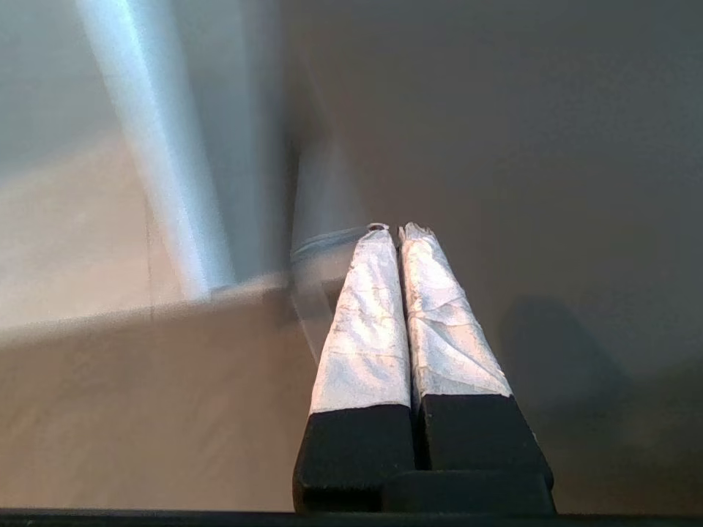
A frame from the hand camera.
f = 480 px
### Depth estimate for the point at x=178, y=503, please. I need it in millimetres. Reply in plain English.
The camera is separated from the point at x=178, y=503 by 694 mm.

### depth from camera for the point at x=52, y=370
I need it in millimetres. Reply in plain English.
The range from the camera to the point at x=52, y=370 is 767 mm.

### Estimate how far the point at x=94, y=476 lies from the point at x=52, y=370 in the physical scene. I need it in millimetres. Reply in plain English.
Measured in 3D, the distance from the point at x=52, y=370 to the point at x=94, y=476 is 190 mm.

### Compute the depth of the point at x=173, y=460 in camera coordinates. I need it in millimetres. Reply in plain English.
The point at x=173, y=460 appears at a camera distance of 714 mm.

